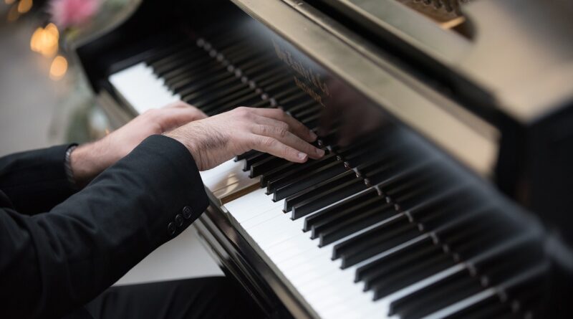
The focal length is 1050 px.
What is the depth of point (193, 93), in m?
1.340
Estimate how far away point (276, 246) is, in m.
1.080
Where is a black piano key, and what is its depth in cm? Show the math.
Pixel: (410, 275)
Edges: (374, 292), (450, 257)
Size in the image = sqrt((450 - 374)^2 + (292 - 257)^2) = 84 px
True size: about 8.0 cm
Depth = focal length * true size / size in the image = 1050 * 8.0 / 84 = 100.0 cm
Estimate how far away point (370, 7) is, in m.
1.070
